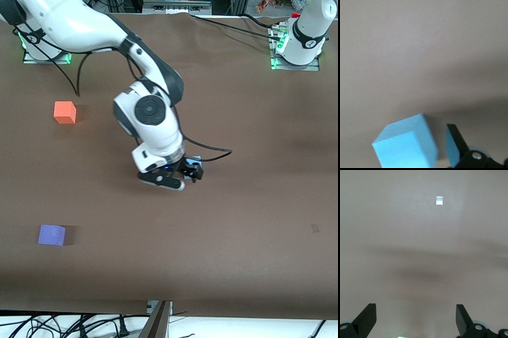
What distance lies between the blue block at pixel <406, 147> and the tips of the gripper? About 6.0 cm
